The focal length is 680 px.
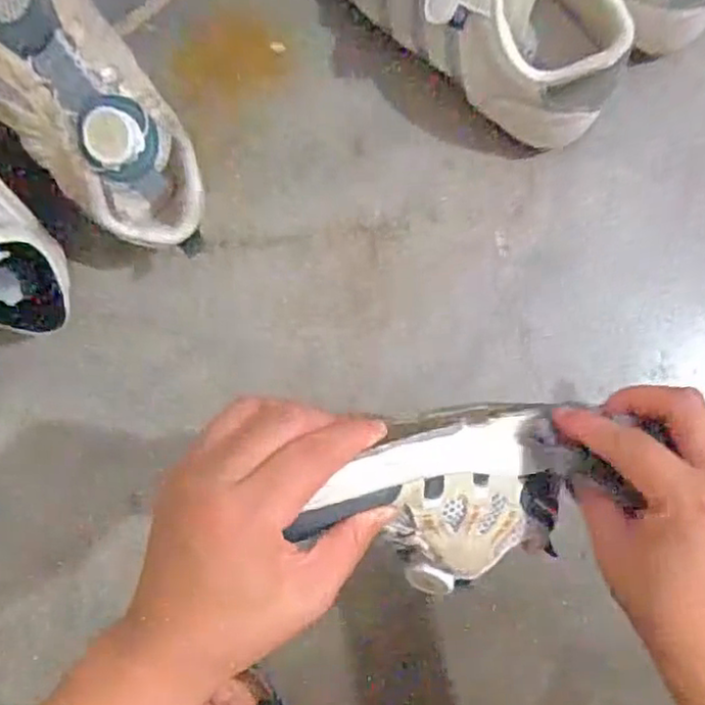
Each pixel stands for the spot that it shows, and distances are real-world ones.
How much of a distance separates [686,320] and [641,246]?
6.7 cm

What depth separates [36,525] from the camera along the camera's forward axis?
1.716 ft

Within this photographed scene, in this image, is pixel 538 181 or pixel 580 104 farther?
pixel 538 181

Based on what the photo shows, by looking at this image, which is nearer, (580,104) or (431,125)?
(580,104)

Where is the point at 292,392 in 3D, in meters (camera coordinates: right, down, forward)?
(-0.043, 0.036, 0.527)

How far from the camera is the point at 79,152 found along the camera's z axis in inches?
16.52

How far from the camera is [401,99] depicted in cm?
54.3

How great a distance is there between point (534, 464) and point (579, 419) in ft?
0.117

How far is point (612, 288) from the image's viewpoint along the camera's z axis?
21.38 inches

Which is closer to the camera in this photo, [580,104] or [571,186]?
[580,104]

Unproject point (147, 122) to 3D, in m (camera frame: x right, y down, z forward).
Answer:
(-0.107, -0.115, 0.413)

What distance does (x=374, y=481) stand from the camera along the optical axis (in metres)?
0.280

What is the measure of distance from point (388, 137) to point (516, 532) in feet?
1.053

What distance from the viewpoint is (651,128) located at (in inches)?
21.51

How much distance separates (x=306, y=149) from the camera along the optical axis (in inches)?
21.35

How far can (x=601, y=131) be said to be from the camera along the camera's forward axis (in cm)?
54.4

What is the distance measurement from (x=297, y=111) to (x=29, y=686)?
1.572 ft

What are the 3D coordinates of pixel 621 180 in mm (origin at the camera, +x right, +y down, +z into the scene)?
(205, -121, 548)

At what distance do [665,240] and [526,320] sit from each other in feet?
0.407

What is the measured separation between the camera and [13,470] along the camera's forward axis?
520 mm

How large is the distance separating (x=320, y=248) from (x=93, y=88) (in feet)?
0.579
